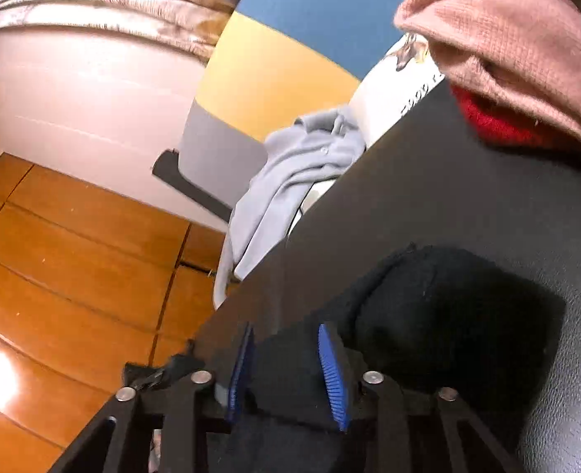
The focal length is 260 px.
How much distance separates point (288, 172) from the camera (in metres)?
0.672

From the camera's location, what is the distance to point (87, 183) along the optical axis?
50.90 inches

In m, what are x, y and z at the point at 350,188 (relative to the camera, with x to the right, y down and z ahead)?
(0.073, -0.060, 0.308)

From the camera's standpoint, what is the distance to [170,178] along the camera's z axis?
1.152 m

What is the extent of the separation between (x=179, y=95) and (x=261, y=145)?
0.508 meters

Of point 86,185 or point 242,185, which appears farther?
point 86,185

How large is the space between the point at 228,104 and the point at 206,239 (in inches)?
39.34

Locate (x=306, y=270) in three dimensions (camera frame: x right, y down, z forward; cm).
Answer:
(2.1, 4.4, 32.7)

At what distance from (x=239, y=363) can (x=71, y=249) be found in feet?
5.130

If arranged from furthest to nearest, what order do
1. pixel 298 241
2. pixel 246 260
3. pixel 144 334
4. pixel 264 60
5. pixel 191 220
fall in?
pixel 191 220
pixel 144 334
pixel 246 260
pixel 264 60
pixel 298 241

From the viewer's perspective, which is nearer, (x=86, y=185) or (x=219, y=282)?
(x=219, y=282)

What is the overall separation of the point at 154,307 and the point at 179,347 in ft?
0.829

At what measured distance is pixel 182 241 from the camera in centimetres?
148.2

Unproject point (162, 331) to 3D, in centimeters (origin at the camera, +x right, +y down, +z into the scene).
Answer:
(-66.3, 47.9, 114.6)

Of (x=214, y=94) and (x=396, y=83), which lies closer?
(x=396, y=83)

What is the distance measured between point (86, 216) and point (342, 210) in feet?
5.190

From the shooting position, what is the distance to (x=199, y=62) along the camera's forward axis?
2.687 feet

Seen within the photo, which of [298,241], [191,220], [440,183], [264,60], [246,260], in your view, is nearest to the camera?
[440,183]

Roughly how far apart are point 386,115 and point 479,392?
1.565 ft

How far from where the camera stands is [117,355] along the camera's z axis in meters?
0.948

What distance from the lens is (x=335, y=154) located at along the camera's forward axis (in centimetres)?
60.8

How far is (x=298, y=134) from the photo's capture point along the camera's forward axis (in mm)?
683

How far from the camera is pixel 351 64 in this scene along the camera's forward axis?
56.0cm
